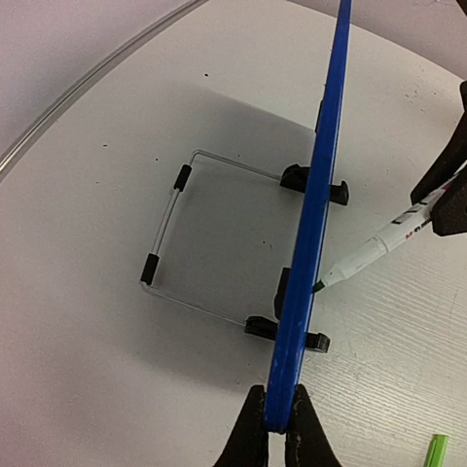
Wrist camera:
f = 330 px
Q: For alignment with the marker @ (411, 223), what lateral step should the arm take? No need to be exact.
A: right: 2in
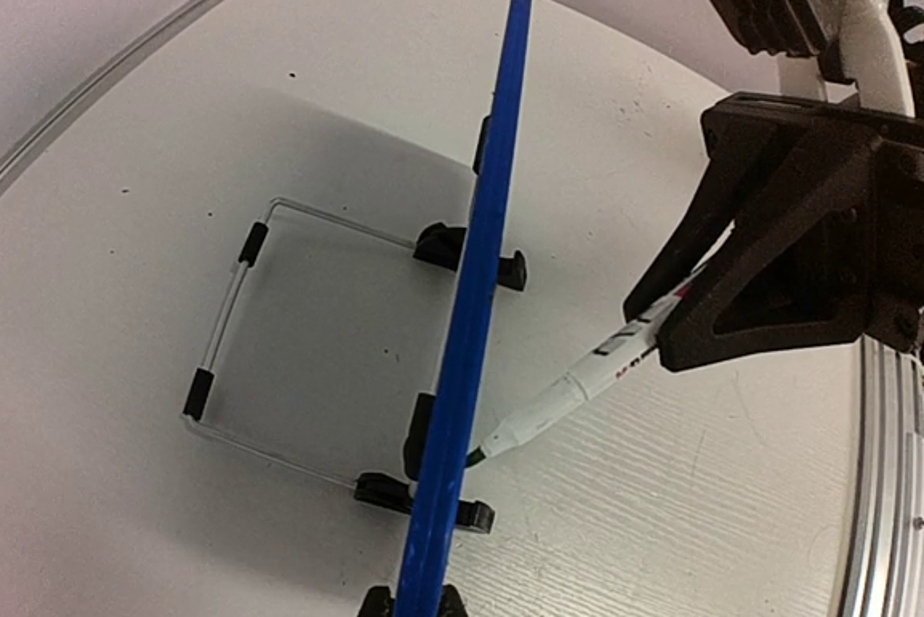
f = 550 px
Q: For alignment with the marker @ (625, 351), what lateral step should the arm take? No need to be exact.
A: right: 2in
